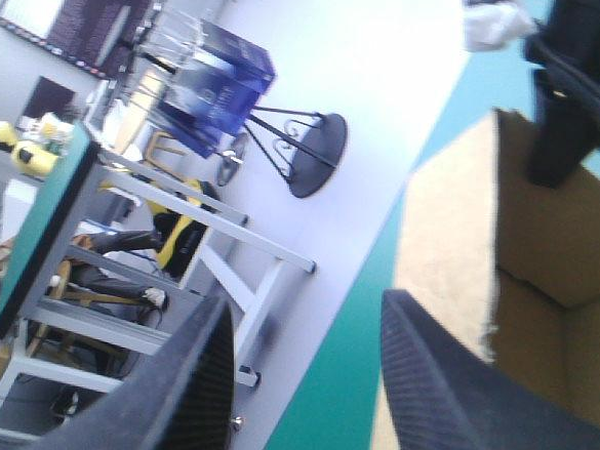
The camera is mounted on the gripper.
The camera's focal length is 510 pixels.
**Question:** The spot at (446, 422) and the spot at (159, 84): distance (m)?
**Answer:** 2.43

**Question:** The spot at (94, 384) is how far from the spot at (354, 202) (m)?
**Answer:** 1.19

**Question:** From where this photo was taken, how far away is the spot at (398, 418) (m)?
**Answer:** 0.11

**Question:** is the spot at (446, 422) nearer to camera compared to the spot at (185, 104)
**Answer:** yes

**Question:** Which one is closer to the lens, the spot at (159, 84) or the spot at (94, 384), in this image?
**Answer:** spot at (94, 384)

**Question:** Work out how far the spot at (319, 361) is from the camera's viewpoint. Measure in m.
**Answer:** 0.62

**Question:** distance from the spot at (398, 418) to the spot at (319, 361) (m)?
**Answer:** 0.53

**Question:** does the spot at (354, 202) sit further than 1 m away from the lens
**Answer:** yes

